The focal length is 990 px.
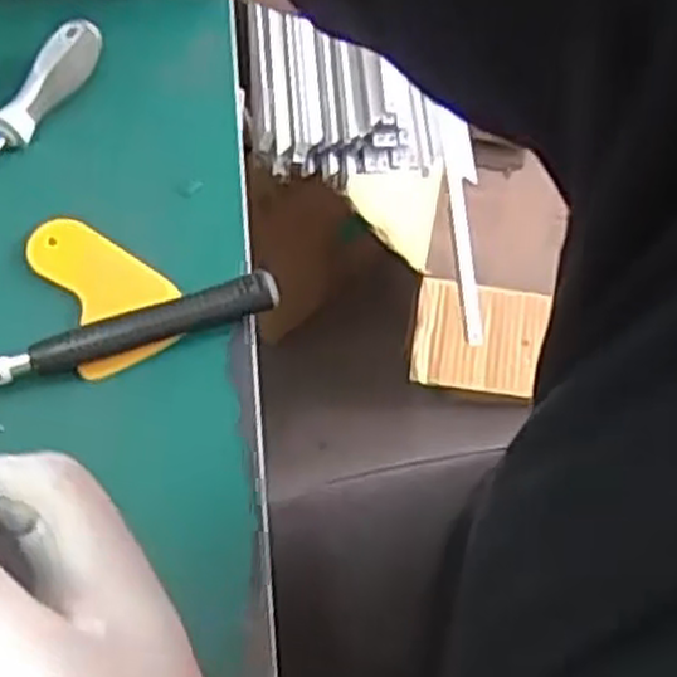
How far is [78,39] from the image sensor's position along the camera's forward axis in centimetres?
60.0

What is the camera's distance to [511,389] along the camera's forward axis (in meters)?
0.929

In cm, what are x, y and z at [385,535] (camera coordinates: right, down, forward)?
(3.2, 13.6, 67.0)

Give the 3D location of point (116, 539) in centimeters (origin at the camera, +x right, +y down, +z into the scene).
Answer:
(-5.7, 5.1, 24.8)

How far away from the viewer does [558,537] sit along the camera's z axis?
0.976 ft

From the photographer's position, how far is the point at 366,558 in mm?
668

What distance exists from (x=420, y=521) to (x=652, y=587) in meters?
0.411

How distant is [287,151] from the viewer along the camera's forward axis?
0.799 metres

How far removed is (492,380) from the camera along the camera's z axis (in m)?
0.930

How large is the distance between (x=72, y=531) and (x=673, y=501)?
157mm

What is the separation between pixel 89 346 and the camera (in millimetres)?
526

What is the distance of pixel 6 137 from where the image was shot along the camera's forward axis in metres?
0.590

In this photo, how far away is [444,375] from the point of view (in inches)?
36.77

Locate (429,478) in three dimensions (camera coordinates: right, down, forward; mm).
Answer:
(64, 99, 685)
